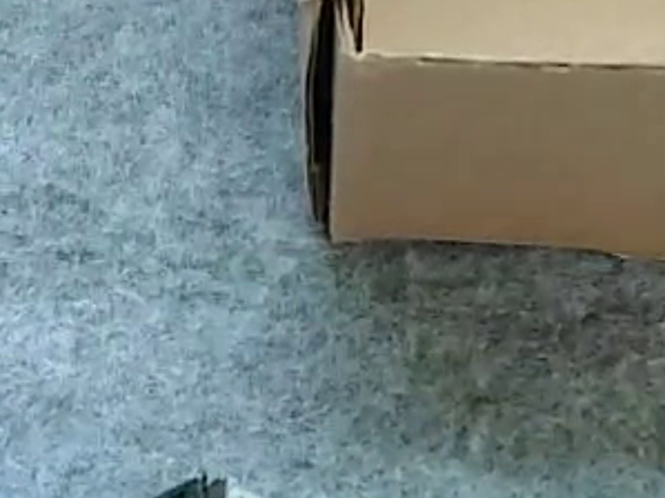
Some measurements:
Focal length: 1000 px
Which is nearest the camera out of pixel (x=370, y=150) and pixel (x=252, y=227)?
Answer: pixel (x=370, y=150)
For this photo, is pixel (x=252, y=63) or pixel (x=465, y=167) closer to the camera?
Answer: pixel (x=465, y=167)
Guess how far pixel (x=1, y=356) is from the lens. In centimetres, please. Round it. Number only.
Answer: 16
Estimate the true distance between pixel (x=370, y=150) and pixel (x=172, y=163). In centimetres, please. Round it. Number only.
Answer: 5
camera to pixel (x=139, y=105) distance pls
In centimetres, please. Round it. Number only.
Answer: 18
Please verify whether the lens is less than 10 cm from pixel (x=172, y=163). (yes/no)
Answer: no
